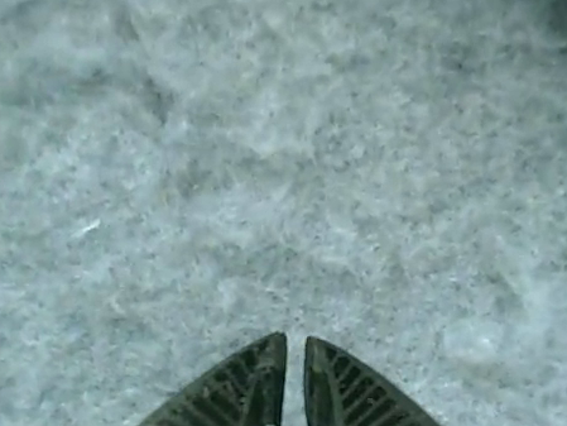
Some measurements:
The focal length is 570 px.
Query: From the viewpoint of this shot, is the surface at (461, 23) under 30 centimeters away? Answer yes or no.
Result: yes
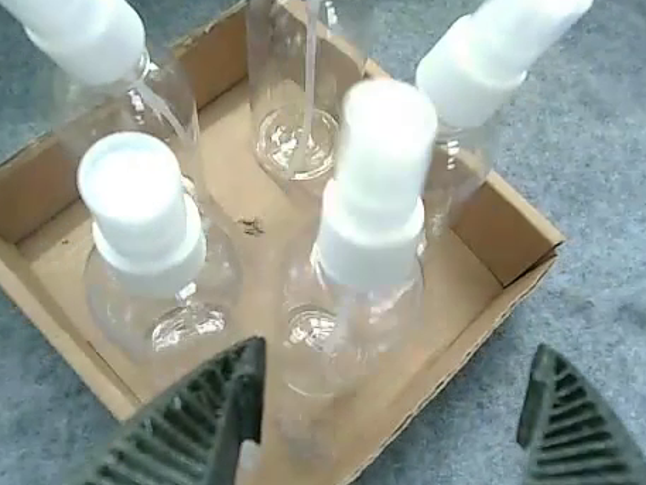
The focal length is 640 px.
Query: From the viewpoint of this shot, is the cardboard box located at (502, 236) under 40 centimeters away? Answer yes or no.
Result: yes
